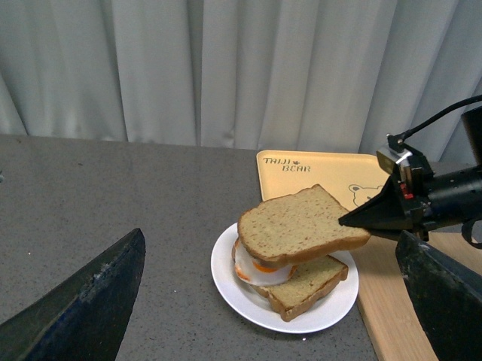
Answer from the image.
[request] For alignment with the plate @ column 330, row 308, what lateral step should the arm take?
[reply] 9.7 cm to the right
[request] Teleop check — nudging the hand 37 cm forward, would it still be short of the plate @ column 330, row 308? True or false?
[reply] False
